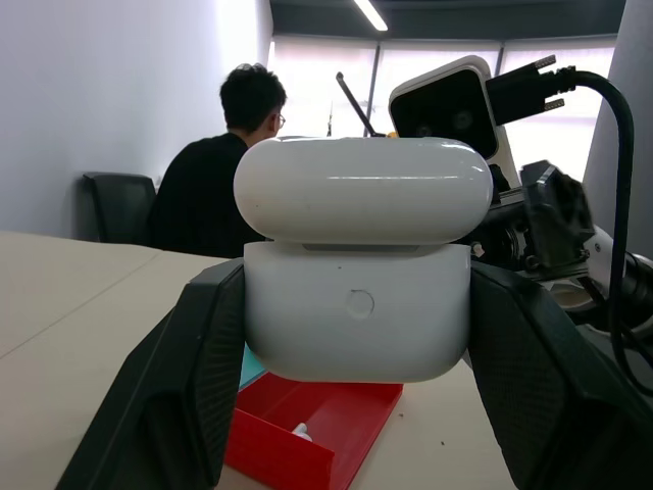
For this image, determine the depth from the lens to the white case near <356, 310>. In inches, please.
Around 3.4 in.
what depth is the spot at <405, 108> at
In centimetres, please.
Around 19.4 cm.
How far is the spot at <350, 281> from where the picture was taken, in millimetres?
Around 85 mm.
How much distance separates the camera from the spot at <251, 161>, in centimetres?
Around 8.6 cm.
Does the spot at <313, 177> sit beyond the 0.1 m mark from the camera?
No.
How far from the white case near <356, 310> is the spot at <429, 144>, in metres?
Around 0.038 m.
